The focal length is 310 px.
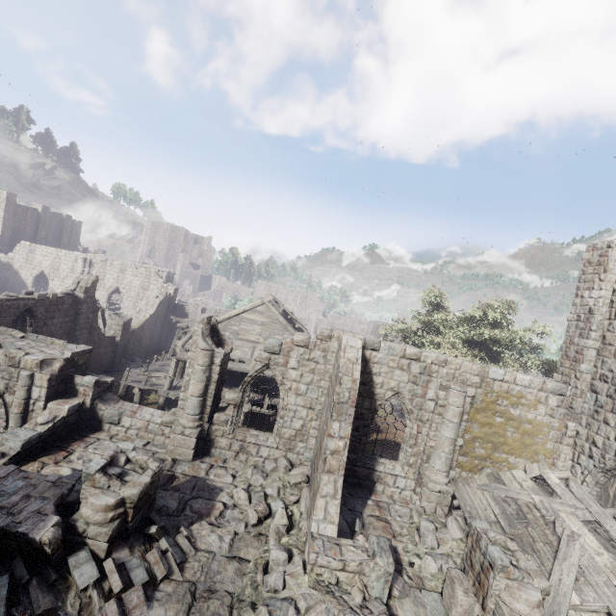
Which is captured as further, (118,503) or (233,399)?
(233,399)

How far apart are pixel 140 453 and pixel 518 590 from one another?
32.2 feet

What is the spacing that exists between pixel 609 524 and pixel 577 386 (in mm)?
4610

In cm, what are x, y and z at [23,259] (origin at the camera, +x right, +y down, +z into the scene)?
(-3192, -545, 3456)

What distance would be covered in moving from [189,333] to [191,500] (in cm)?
1170

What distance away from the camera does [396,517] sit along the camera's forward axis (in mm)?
11242

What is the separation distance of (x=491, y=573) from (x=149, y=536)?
844 centimetres

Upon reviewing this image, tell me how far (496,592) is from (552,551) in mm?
3578

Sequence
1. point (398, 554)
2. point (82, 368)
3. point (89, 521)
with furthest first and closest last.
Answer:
point (82, 368) → point (398, 554) → point (89, 521)

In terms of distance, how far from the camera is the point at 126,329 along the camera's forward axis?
26594 mm

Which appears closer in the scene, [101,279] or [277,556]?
[277,556]

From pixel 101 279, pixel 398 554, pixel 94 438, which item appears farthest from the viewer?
pixel 101 279

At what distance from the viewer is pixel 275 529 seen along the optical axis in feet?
29.6

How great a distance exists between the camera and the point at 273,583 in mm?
7188

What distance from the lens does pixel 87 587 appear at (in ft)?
20.5

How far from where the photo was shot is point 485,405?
12391 millimetres

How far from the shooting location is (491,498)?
11297 millimetres

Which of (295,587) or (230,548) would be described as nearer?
(295,587)

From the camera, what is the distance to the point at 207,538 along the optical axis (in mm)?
8570

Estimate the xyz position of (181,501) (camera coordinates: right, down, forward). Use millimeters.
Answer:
(-3978, 6095, 9680)

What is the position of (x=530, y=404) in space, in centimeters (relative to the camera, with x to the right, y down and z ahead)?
(898, 390, 1241)

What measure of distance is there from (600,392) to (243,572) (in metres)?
13.7

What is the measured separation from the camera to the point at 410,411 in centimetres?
1248
